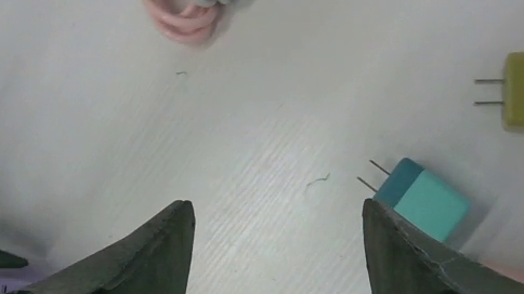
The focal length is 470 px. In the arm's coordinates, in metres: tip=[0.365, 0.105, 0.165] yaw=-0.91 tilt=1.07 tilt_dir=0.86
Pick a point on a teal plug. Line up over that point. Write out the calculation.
Teal plug: at (413, 191)
Spot straight below the gripper: (360, 217)
Gap right in the picture ≈ 0.034 m
Gap up in the picture ≈ 0.013 m
Picture right, in the arm's axes = (cos(yaw), sin(yaw)) = (cos(-0.91), sin(-0.91)) = (0.614, -0.790)
Picture up, in the arm's axes = (-sin(yaw), cos(yaw)) = (0.790, 0.614)
Move = gap right · picture right + gap up · picture up = 0.034 · (0.614, -0.790) + 0.013 · (0.790, 0.614) = (0.031, -0.019) m
New position = tip + move = (0.365, 0.105) + (0.031, -0.019) = (0.396, 0.086) m
Distance to move = √(0.031² + (-0.019)²) = 0.036 m
Lined up to begin with (within 0.02 m)? 0.036 ≥ 0.02, so no
